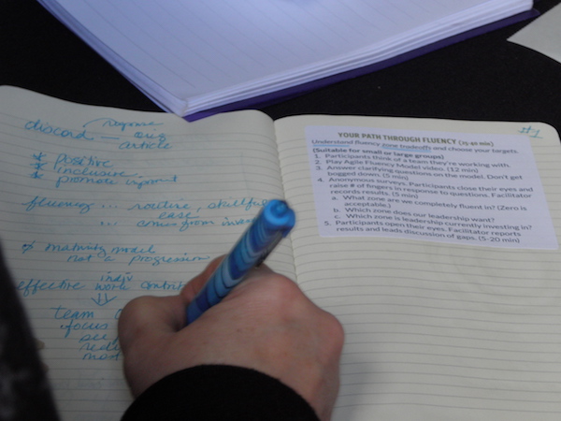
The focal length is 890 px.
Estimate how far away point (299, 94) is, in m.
0.473
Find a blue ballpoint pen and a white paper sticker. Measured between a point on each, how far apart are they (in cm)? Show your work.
Blue ballpoint pen: at (244, 255), depth: about 32.9 cm
White paper sticker: at (429, 186), depth: about 44.3 cm
Offset in the image plane: about 9.2 cm
Depth offset = 44.3 - 32.9 = 11.4 cm
Total distance = sqrt(offset in the image plane^2 + depth offset^2) = sqrt(9.2^2 + 11.4^2) = 14.6 cm
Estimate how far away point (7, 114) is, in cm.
44.2
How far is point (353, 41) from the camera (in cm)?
48.1
